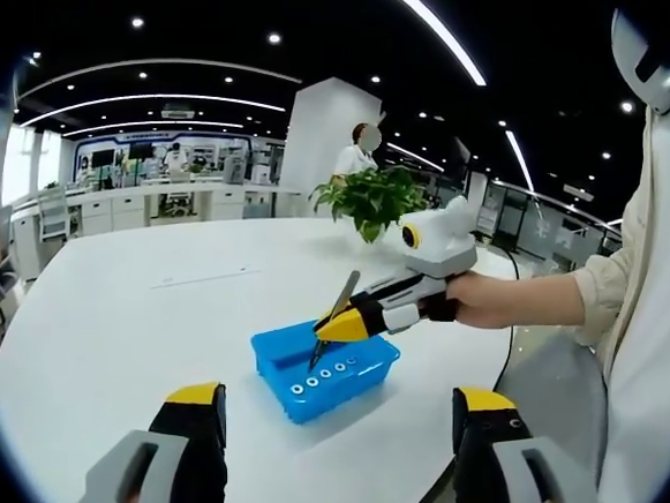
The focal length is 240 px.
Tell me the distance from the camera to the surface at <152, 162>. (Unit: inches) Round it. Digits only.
145
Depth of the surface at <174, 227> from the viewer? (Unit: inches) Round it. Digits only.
33
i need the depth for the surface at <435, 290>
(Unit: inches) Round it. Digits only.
8
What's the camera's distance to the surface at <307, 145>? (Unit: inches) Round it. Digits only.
115
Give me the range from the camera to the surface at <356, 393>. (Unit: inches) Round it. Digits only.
11
